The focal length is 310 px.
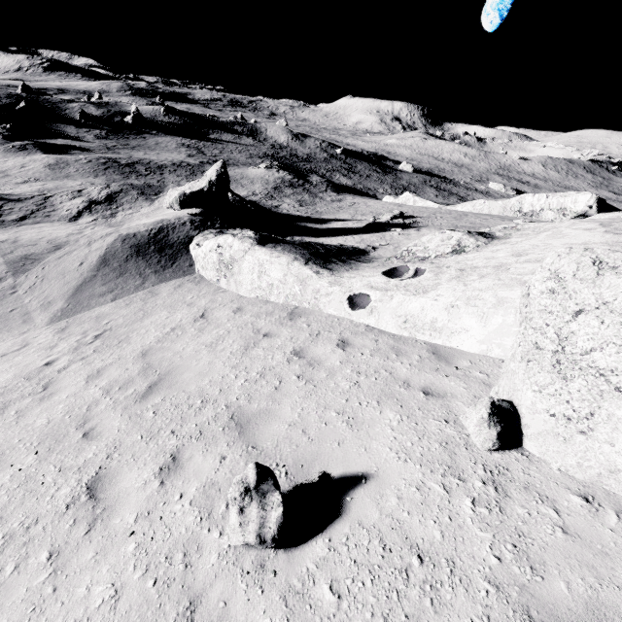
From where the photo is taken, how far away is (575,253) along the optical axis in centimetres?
353

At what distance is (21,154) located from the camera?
4406 cm

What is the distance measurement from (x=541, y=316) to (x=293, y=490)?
3759 millimetres

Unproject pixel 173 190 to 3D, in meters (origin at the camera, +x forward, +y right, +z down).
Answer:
(19.48, -8.62, -7.58)

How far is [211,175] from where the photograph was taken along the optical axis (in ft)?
60.4

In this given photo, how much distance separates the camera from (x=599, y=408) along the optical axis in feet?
10.7

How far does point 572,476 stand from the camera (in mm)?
3521

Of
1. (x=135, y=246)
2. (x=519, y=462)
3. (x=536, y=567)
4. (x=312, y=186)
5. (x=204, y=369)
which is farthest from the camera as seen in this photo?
(x=312, y=186)

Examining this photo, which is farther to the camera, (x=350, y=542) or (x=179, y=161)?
(x=179, y=161)

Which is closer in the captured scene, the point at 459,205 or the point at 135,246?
the point at 135,246

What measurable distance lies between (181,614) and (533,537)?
3450 mm

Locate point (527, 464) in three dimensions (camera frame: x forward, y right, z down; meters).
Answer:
(3.75, 2.61, 1.85)

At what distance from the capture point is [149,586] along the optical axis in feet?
10.5

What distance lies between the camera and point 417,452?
4.15 meters

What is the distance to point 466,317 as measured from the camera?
6.40m

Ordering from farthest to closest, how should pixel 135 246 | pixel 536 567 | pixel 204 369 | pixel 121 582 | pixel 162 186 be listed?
1. pixel 162 186
2. pixel 135 246
3. pixel 204 369
4. pixel 121 582
5. pixel 536 567

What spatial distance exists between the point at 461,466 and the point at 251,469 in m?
2.57

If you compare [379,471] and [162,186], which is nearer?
[379,471]

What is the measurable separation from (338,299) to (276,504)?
20.1 ft

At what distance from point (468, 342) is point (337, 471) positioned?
386 cm

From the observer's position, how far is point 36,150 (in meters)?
45.6

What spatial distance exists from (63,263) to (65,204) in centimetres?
1391

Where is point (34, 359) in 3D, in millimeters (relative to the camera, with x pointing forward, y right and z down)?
(8758, -7786, 1355)
